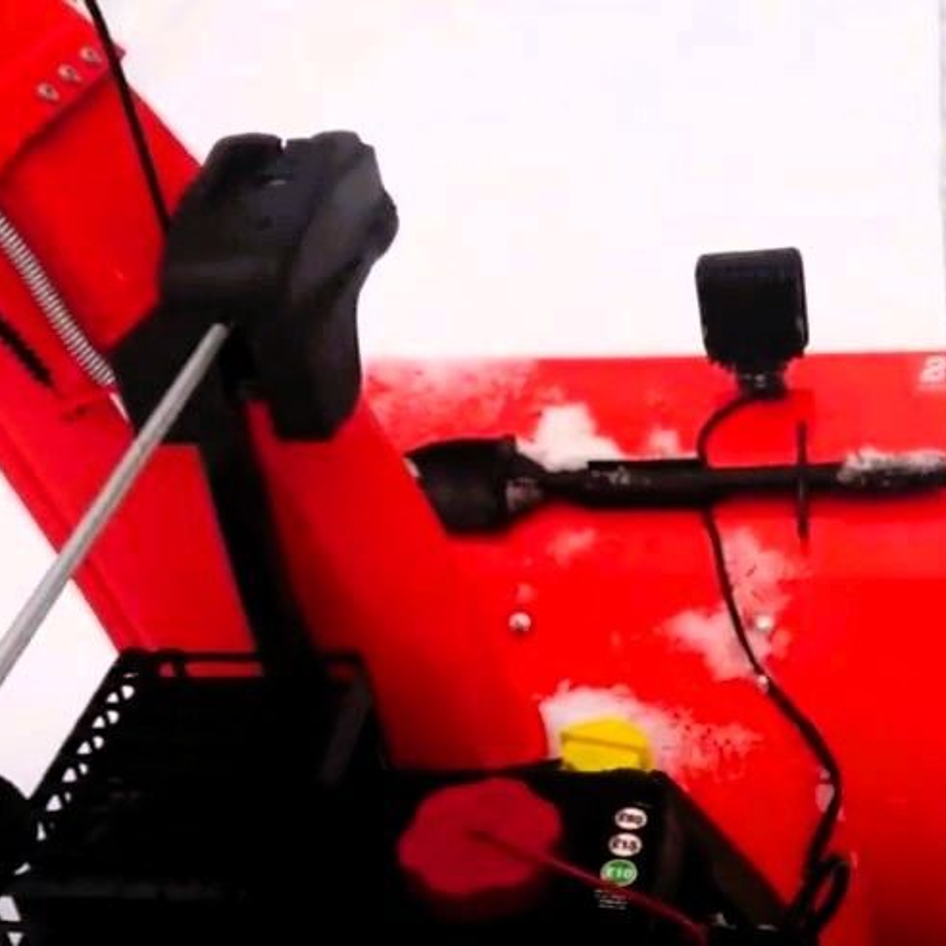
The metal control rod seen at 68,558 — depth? 1.061m
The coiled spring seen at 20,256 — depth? 1.176m
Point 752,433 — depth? 1.556m
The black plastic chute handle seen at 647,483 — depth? 1.506m
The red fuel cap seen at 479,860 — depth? 1.109m
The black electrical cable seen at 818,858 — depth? 1.377m
